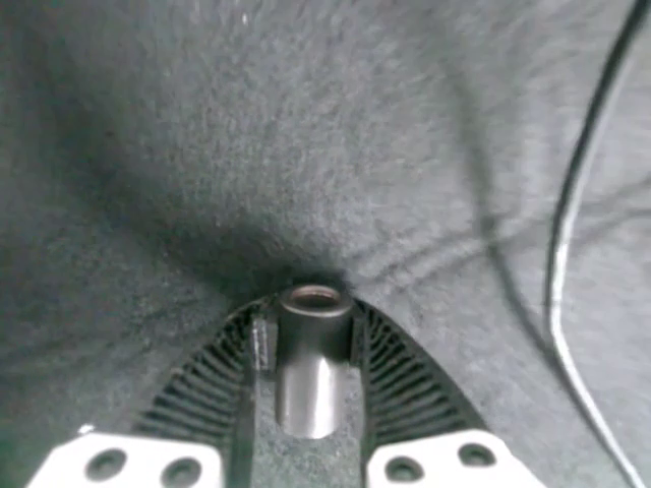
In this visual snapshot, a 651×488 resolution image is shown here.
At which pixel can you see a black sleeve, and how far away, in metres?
(310, 362), 0.117 metres

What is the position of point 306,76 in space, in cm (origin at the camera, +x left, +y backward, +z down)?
(0.4, -12.6, -4.4)

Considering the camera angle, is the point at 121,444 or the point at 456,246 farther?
the point at 456,246

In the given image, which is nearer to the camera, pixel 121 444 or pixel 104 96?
pixel 121 444

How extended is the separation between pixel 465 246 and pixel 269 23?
8.1 cm

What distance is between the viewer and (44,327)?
0.15 m

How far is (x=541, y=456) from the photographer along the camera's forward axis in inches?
5.68

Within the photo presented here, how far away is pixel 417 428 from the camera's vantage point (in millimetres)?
86

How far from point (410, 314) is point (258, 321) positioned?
0.05 m

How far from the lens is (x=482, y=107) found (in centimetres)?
11.9

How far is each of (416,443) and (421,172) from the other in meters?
0.07

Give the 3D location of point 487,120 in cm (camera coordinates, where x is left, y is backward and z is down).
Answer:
(-4.3, -12.0, -3.0)

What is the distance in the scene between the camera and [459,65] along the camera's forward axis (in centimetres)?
11.7

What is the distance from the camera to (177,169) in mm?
138

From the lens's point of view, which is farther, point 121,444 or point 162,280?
point 162,280

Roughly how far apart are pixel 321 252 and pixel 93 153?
0.07 meters

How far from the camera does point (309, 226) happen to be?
13.6 cm

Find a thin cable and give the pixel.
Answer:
[570, 233]

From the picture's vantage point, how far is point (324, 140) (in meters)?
0.13
